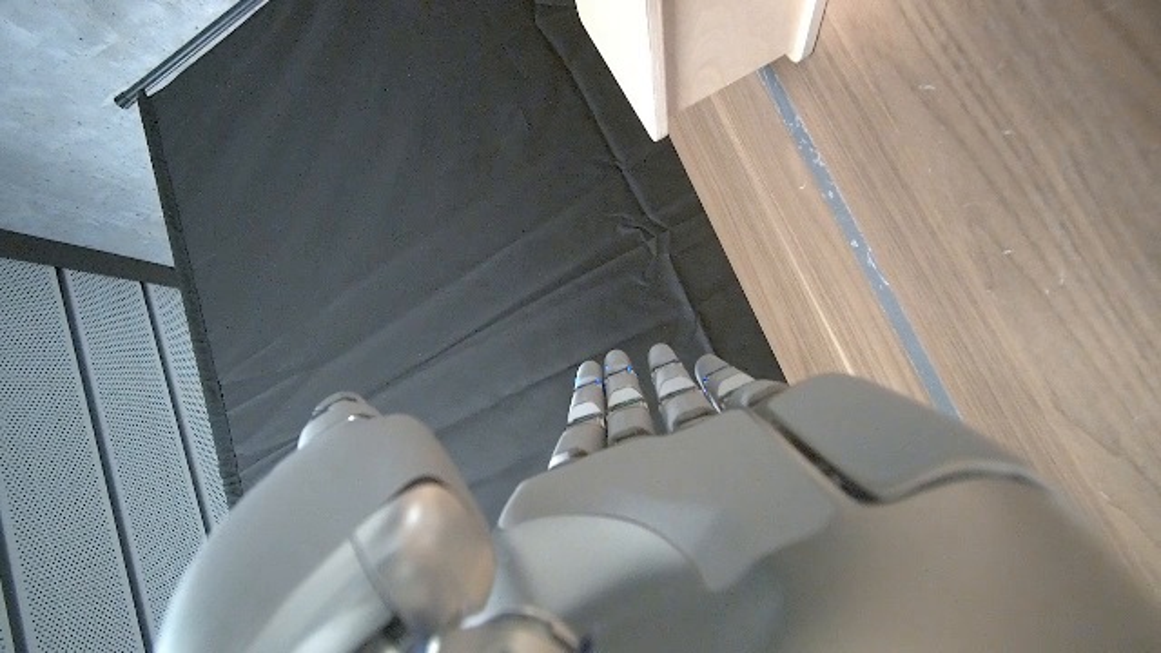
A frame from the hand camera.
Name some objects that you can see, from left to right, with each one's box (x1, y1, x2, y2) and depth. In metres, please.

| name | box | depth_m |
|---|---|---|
| gray perforated metal panel | [65, 270, 205, 633] | 1.115 |
| black fabric curtain | [141, 0, 780, 517] | 0.638 |
| gray perforated metal panel | [147, 285, 229, 528] | 1.333 |
| light wooden box | [577, 0, 825, 140] | 0.229 |

